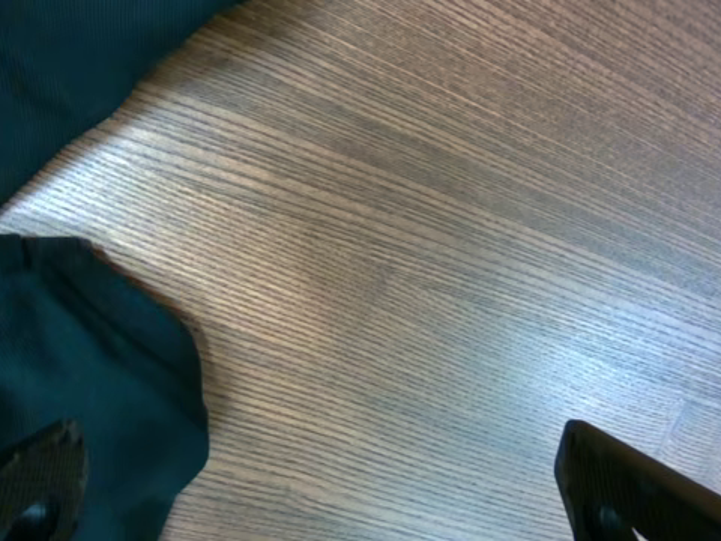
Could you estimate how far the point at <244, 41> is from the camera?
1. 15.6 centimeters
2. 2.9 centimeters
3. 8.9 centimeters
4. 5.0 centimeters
1
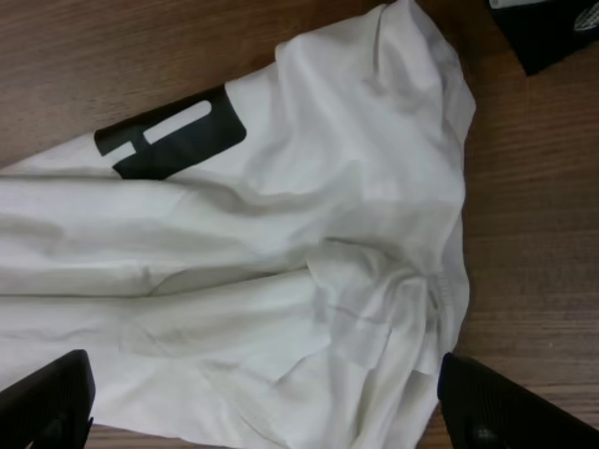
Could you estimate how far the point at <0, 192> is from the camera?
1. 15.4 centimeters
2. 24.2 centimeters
2
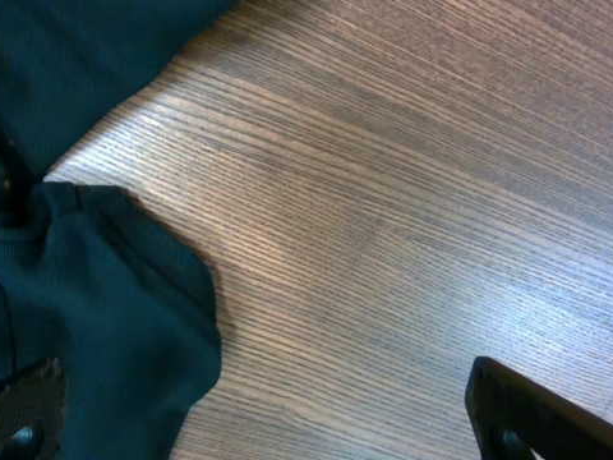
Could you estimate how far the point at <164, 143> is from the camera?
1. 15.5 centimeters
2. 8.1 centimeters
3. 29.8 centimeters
1
